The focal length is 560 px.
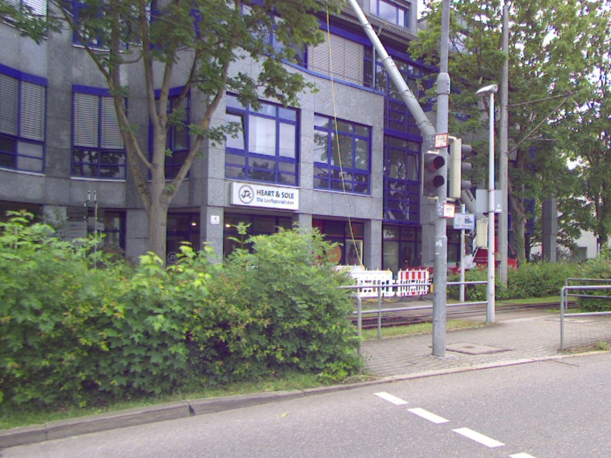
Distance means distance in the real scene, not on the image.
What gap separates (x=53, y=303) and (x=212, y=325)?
5.10ft

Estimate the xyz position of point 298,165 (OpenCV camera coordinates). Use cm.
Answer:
(-24, -222, 2062)

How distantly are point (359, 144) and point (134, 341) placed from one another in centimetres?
1912

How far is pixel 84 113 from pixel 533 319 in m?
15.6

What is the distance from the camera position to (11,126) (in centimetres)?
1790

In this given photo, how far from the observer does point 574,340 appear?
9578 mm

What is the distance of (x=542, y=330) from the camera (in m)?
10.9

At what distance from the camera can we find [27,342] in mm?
4966

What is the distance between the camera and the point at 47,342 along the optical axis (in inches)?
204

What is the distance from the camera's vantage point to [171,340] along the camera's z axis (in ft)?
18.4

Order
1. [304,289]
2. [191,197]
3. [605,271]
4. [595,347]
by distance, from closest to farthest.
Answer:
[304,289] < [595,347] < [605,271] < [191,197]

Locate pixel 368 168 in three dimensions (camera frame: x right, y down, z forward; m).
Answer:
(2.61, -2.42, 22.97)

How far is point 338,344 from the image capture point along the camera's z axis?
21.7 feet

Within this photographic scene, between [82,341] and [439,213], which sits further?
[439,213]

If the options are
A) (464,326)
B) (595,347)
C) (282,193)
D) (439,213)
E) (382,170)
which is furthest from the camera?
(382,170)

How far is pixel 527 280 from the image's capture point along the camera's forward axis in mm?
20688

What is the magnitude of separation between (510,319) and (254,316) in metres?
8.56

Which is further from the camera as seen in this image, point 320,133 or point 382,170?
point 382,170

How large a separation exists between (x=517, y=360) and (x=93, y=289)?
567 centimetres

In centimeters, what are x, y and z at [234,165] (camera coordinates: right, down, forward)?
(-237, -205, 1902)

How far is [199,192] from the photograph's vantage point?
18.4m

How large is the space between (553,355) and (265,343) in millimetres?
4635

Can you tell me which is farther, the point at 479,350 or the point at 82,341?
the point at 479,350
